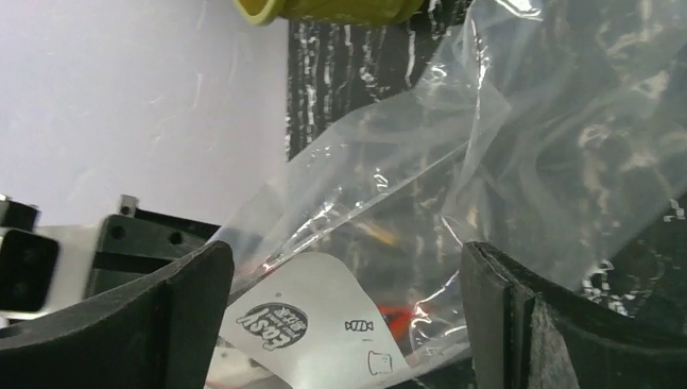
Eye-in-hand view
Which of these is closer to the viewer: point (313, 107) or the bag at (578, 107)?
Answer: The bag at (578, 107) is closer.
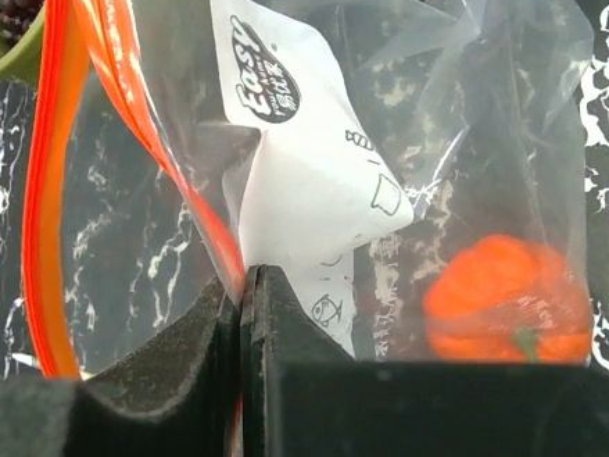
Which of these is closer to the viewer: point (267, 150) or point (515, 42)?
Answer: Point (267, 150) is closer.
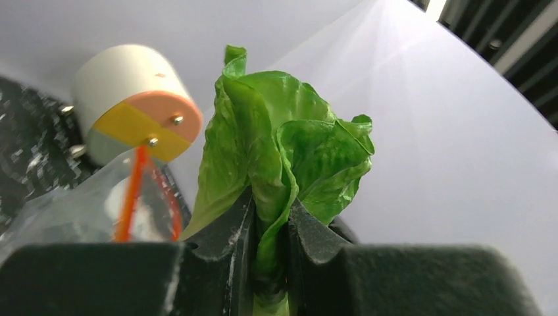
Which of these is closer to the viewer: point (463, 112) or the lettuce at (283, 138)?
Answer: The lettuce at (283, 138) is closer.
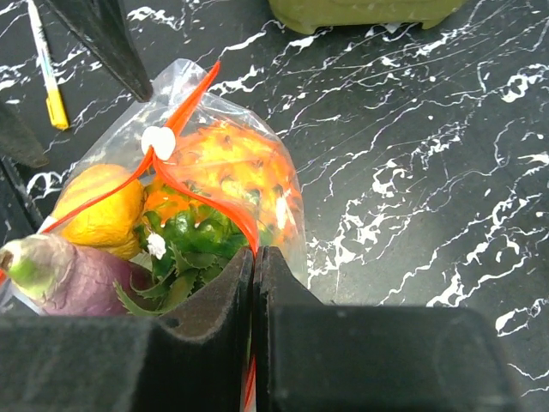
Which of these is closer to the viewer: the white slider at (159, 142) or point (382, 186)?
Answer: The white slider at (159, 142) is closer.
